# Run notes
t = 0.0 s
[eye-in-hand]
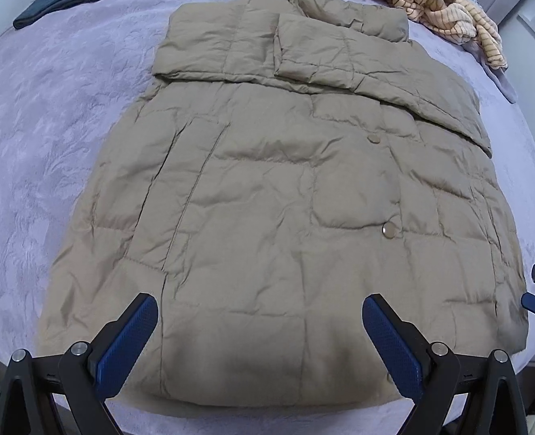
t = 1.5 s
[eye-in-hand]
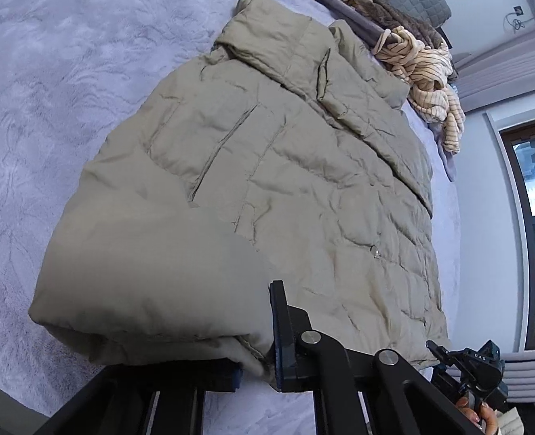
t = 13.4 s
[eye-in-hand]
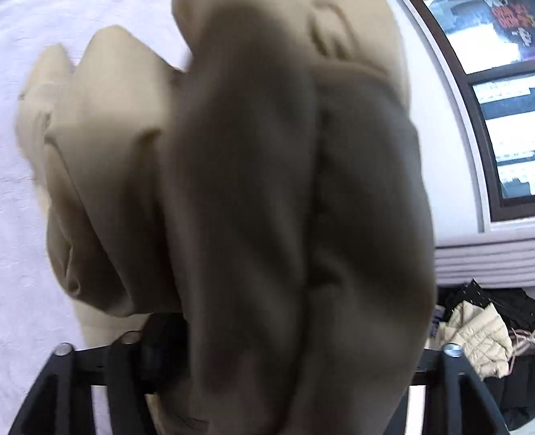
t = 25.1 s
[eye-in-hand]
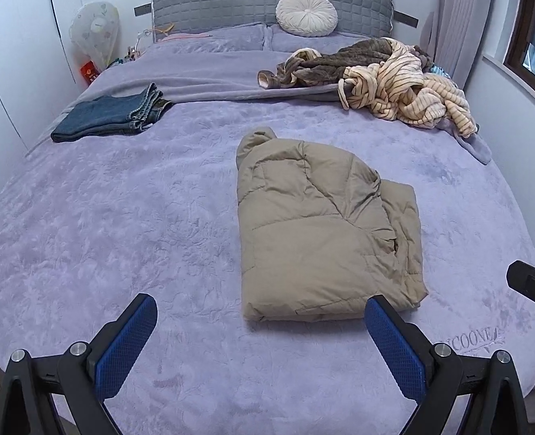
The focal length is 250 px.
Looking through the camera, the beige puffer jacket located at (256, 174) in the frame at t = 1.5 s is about 8.6 in away.
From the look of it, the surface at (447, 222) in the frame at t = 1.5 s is 24.7 in from the camera.
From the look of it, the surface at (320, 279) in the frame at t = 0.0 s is 7.2 in from the camera.
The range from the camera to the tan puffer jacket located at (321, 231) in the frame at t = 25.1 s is 13.0 in.
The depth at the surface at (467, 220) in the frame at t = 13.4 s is 34.5 in.
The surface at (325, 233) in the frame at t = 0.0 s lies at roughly 7.8 in from the camera.
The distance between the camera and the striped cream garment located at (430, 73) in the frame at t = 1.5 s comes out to 22.7 in.
